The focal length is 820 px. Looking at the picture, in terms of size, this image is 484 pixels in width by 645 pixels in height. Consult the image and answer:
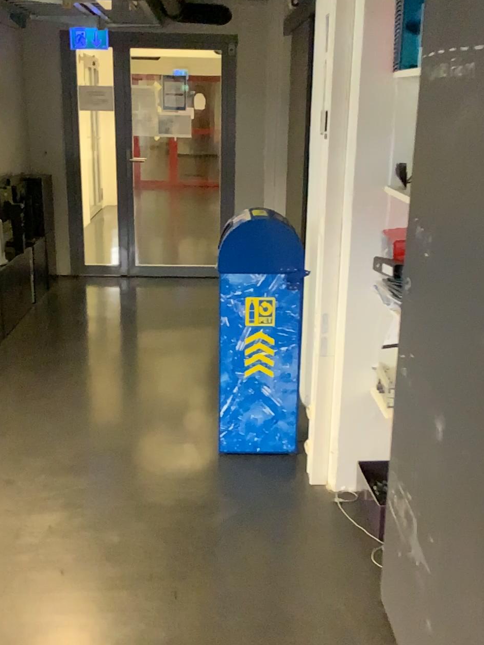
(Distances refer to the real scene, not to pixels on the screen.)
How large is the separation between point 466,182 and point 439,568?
2.98ft

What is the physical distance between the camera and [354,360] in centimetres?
326

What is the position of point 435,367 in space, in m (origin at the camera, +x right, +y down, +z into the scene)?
(0.48, 0.11, 2.04)

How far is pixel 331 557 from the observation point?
2.89m

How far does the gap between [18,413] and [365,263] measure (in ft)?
6.49

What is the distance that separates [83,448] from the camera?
3.74 m

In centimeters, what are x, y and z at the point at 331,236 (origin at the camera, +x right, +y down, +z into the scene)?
(35, -34, 326)

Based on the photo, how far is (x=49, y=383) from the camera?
4536mm

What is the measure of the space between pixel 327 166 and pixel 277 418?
1119mm

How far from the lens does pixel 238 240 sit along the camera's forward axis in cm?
350

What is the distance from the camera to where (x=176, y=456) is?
3.69m

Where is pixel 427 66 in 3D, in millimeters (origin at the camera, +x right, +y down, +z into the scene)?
(476, -656, 2109)

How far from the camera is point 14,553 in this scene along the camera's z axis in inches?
112

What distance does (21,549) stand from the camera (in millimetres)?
2882

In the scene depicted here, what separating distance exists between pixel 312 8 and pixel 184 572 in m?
2.69

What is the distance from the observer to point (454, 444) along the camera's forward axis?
1.85 meters
